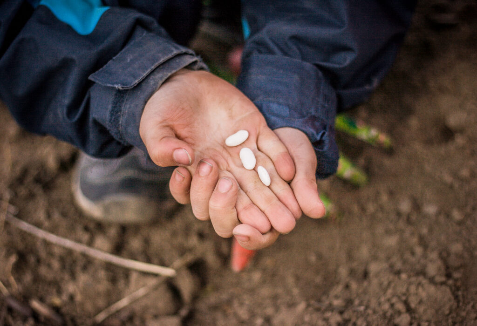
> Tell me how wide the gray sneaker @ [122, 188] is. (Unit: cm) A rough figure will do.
7 centimetres
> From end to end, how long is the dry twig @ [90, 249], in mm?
152 millimetres
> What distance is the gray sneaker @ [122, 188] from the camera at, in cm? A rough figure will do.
42 centimetres
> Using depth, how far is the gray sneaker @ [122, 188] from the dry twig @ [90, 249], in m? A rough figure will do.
0.06 metres
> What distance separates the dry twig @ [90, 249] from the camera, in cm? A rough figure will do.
39 centimetres
